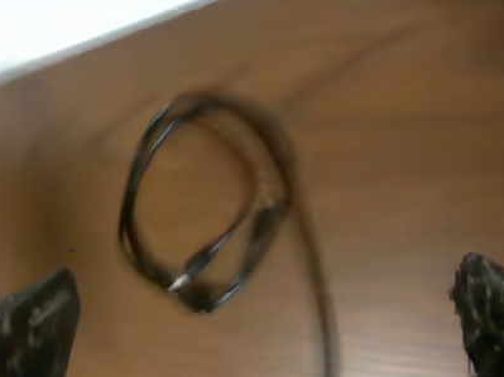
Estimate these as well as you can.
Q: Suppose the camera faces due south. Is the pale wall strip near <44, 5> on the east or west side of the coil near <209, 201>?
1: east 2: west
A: 1
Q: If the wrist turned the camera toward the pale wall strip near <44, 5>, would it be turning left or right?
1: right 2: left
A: 2
